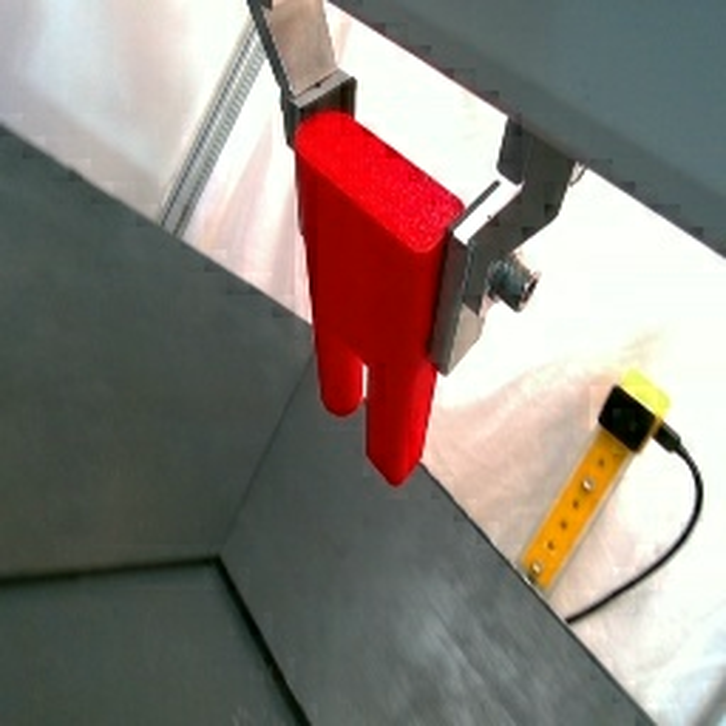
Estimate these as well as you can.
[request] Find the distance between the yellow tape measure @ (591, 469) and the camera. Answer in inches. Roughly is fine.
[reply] Roughly 17 inches.
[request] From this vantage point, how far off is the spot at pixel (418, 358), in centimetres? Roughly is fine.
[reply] 13 centimetres from the camera.
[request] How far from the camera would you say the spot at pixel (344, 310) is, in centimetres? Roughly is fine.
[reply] It's roughly 14 centimetres from the lens.
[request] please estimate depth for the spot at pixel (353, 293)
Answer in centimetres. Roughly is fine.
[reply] I'd say 13 centimetres.
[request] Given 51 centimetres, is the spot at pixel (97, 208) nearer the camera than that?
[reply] Yes.
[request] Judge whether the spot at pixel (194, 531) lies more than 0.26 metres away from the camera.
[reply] Yes.
